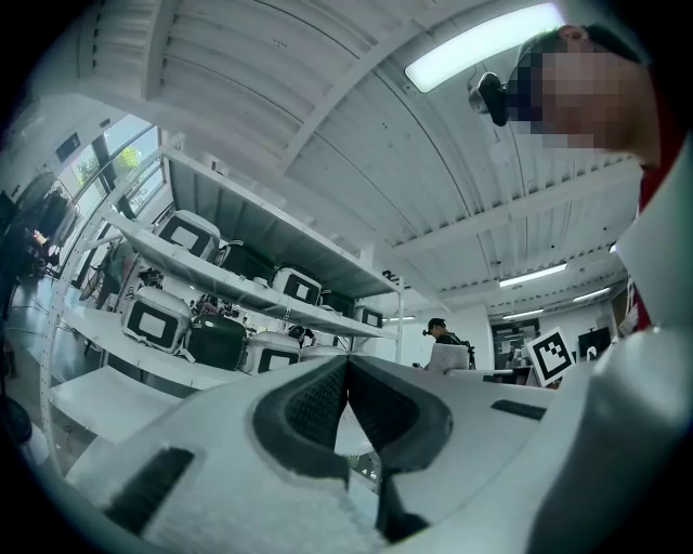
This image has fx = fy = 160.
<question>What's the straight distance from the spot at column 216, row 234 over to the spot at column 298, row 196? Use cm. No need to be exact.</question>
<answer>Best guess: 122 cm.</answer>
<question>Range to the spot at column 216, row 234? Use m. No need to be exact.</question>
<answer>0.70 m, roughly.</answer>
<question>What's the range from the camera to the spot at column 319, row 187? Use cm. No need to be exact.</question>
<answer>Around 186 cm.</answer>
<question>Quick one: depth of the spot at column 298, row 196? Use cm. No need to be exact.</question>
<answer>Around 170 cm.</answer>
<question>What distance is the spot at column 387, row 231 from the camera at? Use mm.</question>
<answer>2354 mm from the camera.</answer>
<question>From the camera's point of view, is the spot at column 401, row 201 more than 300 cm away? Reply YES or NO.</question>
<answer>NO</answer>
